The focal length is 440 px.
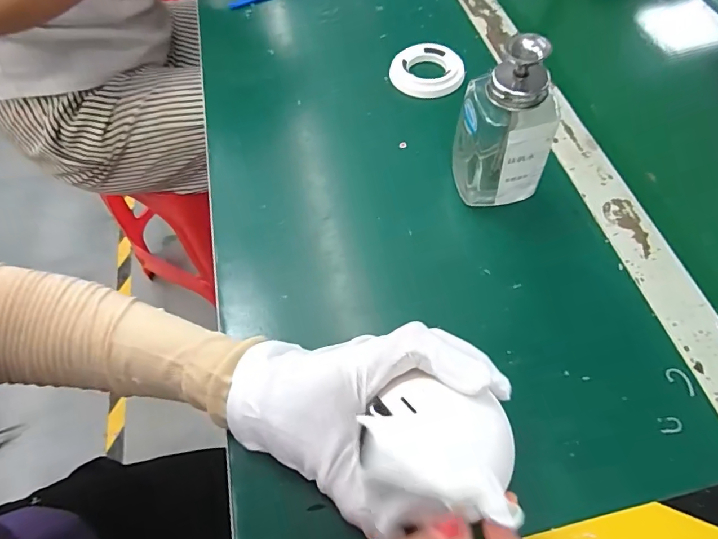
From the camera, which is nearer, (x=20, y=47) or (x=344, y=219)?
(x=344, y=219)

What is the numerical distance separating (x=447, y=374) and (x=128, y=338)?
0.191m

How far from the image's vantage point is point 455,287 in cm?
32.4

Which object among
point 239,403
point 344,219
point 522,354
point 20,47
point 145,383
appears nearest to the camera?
point 239,403

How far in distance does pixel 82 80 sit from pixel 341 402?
0.660 m

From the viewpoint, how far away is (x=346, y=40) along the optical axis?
481 mm

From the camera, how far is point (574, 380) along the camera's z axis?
0.286 metres

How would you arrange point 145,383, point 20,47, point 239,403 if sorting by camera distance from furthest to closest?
point 20,47
point 145,383
point 239,403

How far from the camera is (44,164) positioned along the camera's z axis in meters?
0.706

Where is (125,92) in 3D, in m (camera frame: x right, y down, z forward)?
(-0.348, -0.264, 0.660)

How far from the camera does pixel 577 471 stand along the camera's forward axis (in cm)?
25.8

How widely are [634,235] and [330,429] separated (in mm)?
280

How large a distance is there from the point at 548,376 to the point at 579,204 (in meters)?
0.149

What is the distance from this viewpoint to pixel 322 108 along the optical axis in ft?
1.411

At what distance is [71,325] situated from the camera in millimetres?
276

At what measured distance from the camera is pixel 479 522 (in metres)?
0.195

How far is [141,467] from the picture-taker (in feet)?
1.532

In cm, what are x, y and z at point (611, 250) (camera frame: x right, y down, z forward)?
(19.2, -1.4, 33.7)

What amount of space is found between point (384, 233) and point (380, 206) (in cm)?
2.8

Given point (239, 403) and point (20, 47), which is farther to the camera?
point (20, 47)

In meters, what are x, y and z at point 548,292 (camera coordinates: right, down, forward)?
(0.137, 0.017, 0.321)

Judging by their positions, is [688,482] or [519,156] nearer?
[688,482]

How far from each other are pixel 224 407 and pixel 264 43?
40.4 centimetres
